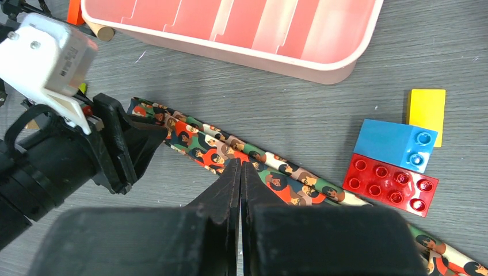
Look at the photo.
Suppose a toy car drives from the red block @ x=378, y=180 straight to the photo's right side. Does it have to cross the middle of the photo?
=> no
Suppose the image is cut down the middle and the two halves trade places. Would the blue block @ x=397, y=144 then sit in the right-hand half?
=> no
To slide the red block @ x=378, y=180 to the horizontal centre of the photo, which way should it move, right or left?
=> left
